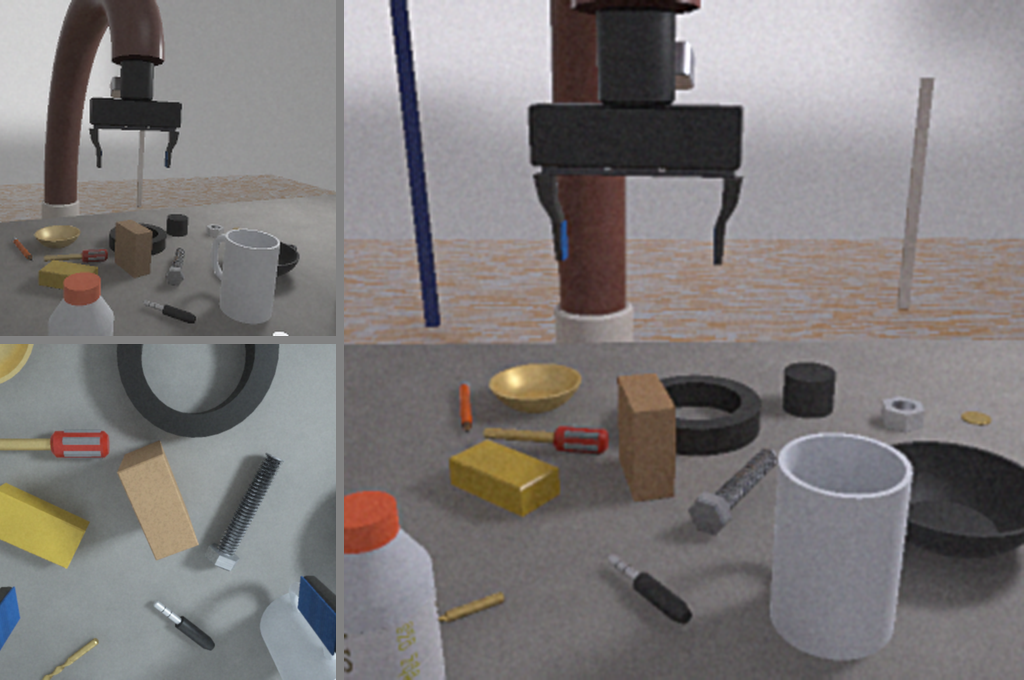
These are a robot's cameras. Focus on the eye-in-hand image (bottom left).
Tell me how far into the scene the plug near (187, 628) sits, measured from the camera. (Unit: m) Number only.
0.313
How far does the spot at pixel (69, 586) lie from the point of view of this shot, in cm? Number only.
30.8
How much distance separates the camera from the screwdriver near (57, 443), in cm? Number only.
24.8
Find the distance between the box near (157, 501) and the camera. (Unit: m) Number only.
0.212
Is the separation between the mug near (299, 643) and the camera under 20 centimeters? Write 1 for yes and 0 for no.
0
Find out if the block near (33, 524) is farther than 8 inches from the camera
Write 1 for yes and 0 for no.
1
